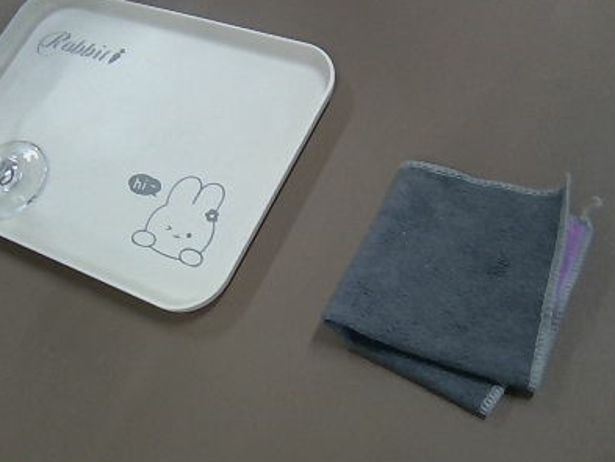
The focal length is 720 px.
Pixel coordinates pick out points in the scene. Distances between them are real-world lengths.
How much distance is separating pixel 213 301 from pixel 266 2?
0.255 m

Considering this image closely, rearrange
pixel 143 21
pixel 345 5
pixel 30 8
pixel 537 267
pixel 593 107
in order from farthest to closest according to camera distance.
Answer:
pixel 30 8 > pixel 143 21 > pixel 345 5 > pixel 593 107 > pixel 537 267

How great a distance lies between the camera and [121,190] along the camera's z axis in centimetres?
53.3

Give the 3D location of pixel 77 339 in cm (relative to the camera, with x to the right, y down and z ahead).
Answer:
(-15.6, 7.3, 48.4)

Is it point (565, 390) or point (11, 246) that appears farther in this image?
point (11, 246)

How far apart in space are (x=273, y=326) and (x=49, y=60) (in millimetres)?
326

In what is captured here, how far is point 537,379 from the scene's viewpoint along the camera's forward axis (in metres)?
0.391

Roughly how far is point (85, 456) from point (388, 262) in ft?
0.739

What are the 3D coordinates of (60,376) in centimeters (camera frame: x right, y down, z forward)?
(-16.5, 9.7, 47.4)

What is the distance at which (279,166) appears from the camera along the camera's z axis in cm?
50.9

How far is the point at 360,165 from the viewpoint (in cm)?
49.5

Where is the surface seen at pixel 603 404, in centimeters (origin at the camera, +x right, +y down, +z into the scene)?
(15.9, 9.3, 38.8)

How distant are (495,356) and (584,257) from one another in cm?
8.2

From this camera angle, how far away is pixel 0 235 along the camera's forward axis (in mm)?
536

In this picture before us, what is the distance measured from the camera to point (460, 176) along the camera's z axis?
1.517 ft

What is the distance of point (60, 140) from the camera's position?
0.571m

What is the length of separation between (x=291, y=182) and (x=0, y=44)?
0.314 m

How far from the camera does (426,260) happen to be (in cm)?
44.1

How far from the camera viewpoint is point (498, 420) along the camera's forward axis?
396 millimetres

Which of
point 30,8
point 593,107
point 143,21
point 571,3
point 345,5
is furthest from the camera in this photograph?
point 30,8

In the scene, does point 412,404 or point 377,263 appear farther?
point 377,263

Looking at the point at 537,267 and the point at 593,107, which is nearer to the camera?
the point at 537,267

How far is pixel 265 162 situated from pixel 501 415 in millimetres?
234
